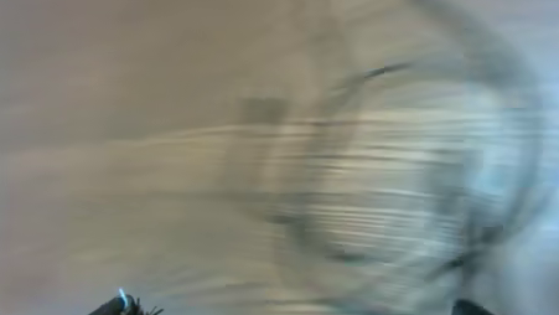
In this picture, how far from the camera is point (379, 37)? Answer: Close to 354 mm.
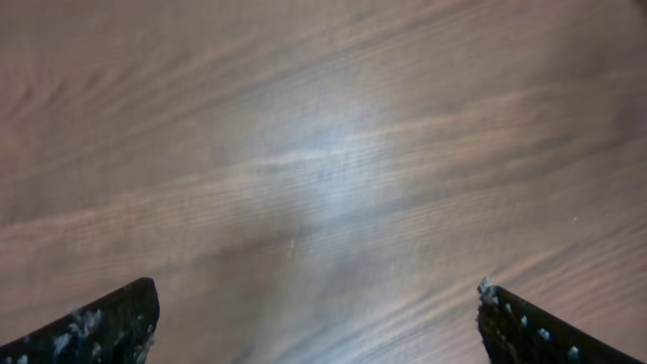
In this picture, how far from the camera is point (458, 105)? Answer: Close to 333 mm.
